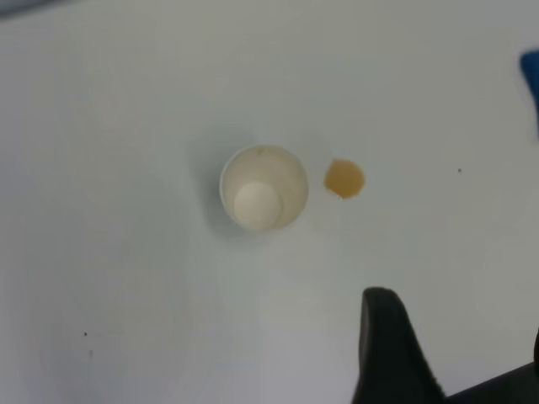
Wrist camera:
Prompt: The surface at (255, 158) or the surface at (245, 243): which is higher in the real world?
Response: Of the surface at (255, 158) and the surface at (245, 243), the surface at (255, 158) is higher.

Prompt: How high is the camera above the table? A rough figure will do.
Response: The camera is 608 mm above the table.

